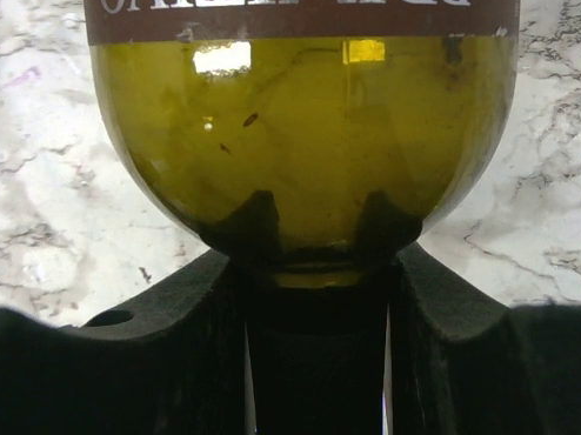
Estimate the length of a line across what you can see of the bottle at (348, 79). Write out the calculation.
Actual size ≈ 7.5 cm
Edge pixels: (95, 79), (513, 79)
Size in the image = 513 - 95 = 418 px
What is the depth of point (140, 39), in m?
0.078
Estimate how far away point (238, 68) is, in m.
0.073
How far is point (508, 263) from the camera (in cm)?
20.5
